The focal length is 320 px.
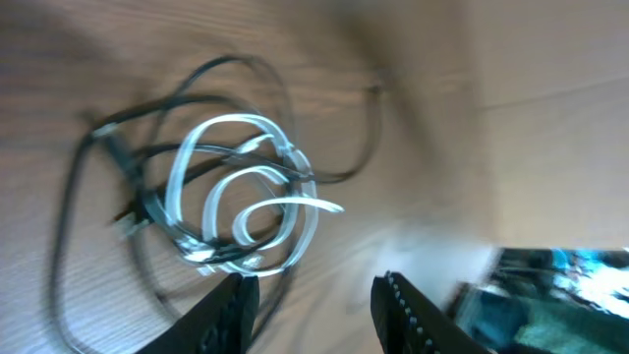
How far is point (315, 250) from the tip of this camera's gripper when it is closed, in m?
0.243

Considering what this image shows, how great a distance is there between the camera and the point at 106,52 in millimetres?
203

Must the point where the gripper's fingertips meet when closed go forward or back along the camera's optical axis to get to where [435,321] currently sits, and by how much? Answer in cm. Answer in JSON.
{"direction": "back", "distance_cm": 2.9}

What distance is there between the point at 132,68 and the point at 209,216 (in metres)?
0.117

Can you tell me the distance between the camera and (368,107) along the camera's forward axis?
43.4 centimetres

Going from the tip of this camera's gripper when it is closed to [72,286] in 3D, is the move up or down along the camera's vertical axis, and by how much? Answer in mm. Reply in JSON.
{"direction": "down", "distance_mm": 29}

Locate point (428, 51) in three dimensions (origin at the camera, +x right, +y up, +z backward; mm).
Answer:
(218, 245, -619)

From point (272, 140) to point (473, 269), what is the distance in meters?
0.608

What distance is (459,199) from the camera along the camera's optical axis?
26.72 inches

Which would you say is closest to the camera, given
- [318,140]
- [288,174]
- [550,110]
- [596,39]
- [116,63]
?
[116,63]

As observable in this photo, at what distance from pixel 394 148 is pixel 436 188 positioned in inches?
6.49

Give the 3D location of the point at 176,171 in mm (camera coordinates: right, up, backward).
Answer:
(-102, 4, -231)

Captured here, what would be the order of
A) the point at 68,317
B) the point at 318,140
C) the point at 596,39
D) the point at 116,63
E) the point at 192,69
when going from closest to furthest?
the point at 68,317
the point at 116,63
the point at 192,69
the point at 318,140
the point at 596,39

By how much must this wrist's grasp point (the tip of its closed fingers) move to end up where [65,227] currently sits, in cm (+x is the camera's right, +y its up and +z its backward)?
(-14.3, 0.5, -8.5)

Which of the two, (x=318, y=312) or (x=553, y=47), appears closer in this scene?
(x=318, y=312)

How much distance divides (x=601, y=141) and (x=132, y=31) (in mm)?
938

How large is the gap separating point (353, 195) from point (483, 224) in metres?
0.555

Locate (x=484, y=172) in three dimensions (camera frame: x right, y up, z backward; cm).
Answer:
(44.2, 1.3, -84.1)

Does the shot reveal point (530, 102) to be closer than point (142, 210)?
No

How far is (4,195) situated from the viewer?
0.534 ft

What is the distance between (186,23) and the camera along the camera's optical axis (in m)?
0.246

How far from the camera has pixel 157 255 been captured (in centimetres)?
21.7

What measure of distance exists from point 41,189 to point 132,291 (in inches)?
3.15

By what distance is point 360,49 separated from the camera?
0.431 metres

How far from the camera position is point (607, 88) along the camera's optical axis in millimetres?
692

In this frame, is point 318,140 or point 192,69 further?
point 318,140

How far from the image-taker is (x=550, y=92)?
752 mm
